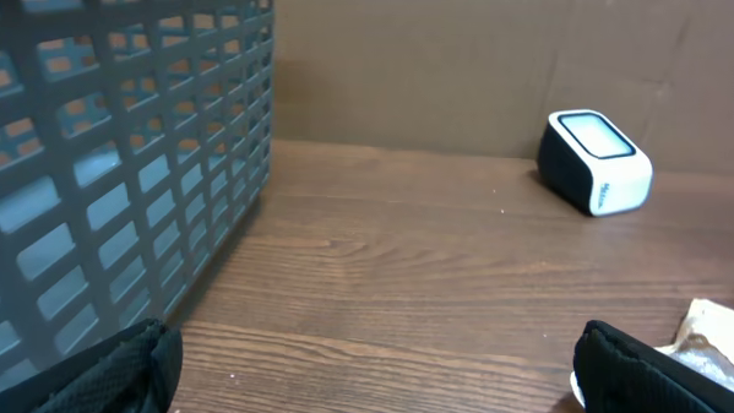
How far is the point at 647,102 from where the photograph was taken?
0.540 m

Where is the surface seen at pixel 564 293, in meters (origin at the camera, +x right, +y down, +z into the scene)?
(0.176, 0.078, 0.356)

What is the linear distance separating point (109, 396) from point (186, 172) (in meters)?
0.194

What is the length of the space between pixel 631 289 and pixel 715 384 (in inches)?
13.85

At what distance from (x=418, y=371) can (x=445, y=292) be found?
8.7 centimetres

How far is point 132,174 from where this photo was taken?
19.1 centimetres

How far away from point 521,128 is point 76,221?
0.557 metres

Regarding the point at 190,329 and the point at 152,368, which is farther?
the point at 190,329

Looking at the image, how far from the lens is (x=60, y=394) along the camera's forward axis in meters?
0.061

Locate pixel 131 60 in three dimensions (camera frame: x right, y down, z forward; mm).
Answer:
(-108, -67, 179)

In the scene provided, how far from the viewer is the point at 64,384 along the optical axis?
0.063 m

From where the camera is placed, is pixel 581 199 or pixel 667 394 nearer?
pixel 667 394

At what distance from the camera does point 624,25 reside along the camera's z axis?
49.8 centimetres

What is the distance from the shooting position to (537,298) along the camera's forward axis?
350mm

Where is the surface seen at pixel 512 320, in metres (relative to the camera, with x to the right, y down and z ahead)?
(0.119, 0.093, 0.327)

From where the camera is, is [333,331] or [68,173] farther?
[333,331]

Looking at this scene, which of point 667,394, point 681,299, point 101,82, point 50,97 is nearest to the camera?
point 667,394

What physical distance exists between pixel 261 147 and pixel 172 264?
6.44 inches

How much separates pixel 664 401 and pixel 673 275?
400mm

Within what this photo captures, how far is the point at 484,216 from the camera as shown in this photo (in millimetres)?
463

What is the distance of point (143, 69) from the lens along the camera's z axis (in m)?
0.188

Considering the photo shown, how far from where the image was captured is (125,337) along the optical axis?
0.079 meters

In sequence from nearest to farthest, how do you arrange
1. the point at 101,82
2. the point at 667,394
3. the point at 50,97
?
the point at 667,394 → the point at 50,97 → the point at 101,82
